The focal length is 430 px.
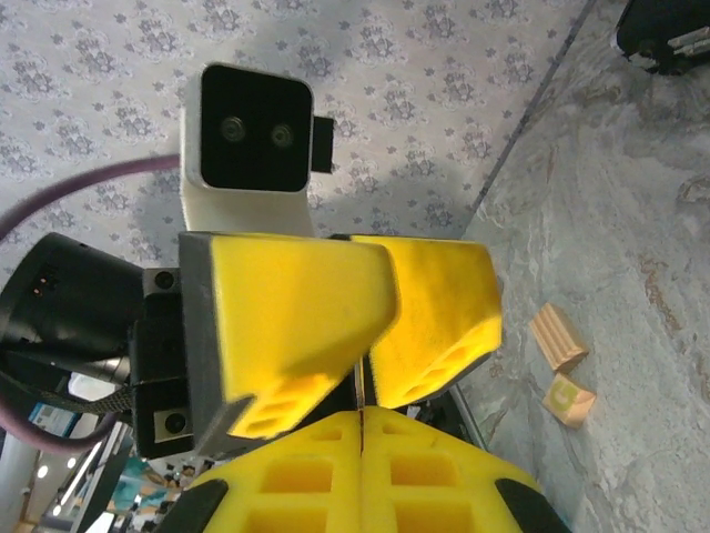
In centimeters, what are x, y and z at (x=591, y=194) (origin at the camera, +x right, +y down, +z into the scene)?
(22.3, -6.8, 40.8)

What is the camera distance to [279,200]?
16.0 centimetres

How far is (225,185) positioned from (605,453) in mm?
304

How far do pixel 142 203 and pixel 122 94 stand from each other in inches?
5.91

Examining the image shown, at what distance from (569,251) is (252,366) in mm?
399

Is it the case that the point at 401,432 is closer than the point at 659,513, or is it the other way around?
the point at 401,432

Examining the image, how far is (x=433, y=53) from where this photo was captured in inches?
23.19

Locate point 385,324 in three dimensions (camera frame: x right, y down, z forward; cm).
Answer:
(0.5, 1.0, 7.9)

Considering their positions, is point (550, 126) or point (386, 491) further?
point (550, 126)

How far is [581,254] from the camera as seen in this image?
390mm

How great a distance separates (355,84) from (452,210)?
23.5 cm

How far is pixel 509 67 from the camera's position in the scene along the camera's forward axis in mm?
604

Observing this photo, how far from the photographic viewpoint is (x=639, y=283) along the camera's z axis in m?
0.321

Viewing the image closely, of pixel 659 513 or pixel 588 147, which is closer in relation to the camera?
pixel 659 513

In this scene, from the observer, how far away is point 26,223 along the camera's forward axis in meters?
0.629

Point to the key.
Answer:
(361, 389)

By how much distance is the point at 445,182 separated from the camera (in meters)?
0.658

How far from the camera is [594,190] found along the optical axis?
40.7cm
